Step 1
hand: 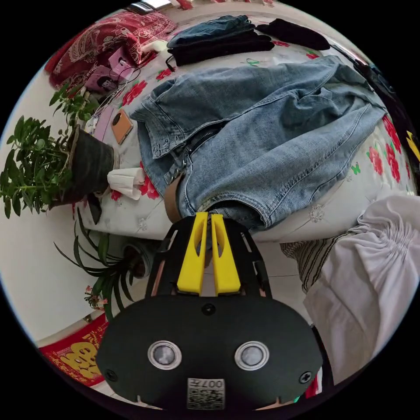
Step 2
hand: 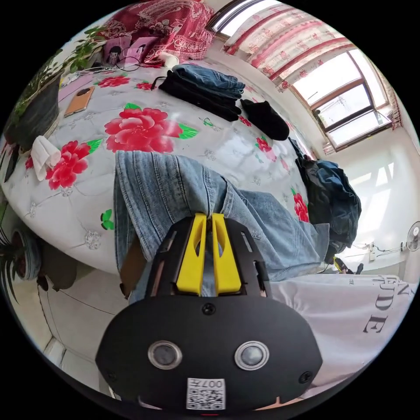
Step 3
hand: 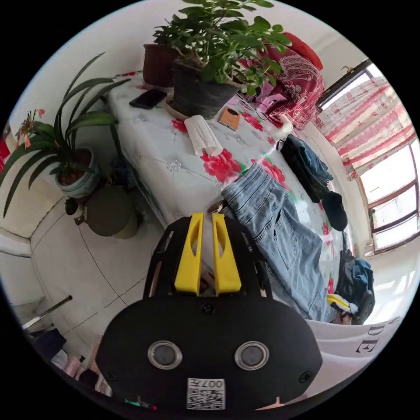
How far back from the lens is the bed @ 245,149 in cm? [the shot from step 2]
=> About 48.4 centimetres
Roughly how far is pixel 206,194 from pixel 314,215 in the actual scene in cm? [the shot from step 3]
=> About 66.9 centimetres
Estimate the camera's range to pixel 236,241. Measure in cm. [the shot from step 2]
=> About 8.9 centimetres
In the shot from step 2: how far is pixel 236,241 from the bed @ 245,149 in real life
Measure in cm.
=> About 51.1 centimetres
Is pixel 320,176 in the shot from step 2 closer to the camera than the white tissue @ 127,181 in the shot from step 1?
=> No
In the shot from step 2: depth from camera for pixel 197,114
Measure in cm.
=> About 39.4 centimetres
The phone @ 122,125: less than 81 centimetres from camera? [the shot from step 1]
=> Yes
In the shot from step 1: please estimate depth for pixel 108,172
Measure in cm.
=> About 31.1 centimetres
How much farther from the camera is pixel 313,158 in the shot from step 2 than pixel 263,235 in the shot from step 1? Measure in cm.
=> 147.2 centimetres
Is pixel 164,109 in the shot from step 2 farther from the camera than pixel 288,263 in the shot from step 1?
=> No
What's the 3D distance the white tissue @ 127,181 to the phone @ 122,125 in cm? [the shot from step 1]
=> About 28.4 centimetres
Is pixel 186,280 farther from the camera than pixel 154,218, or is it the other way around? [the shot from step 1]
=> Pixel 154,218
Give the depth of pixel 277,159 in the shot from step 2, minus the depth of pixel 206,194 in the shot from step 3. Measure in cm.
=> 33.1 centimetres
